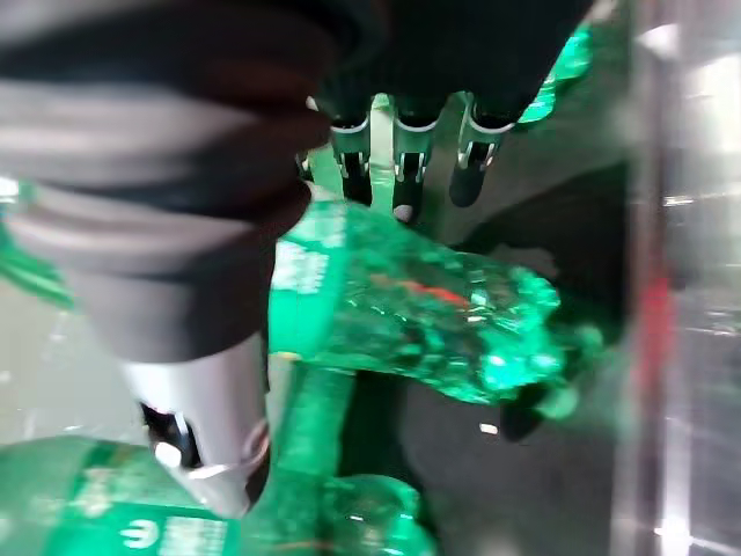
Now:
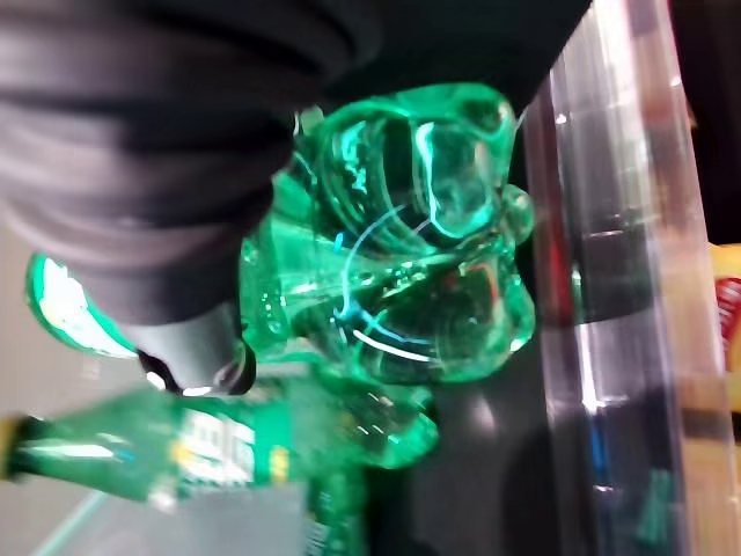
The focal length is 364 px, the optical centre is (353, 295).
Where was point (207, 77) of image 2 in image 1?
on the gripper
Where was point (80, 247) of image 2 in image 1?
on the gripper
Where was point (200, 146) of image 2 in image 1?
on the gripper
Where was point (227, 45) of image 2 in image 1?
on the gripper
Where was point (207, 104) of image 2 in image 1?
on the gripper
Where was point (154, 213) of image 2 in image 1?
on the gripper
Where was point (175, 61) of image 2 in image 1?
on the gripper
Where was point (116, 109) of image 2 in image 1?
on the gripper
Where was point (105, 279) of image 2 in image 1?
on the gripper
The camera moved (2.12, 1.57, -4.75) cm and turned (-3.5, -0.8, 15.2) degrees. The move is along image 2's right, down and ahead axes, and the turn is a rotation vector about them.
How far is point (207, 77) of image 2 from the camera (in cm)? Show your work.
Same point in image 1: it moves with the camera, so can't triangulate
Depth ≈ 4.6 cm
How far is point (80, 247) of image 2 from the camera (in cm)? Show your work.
Same point in image 1: it moves with the camera, so can't triangulate
Depth ≈ 6.0 cm
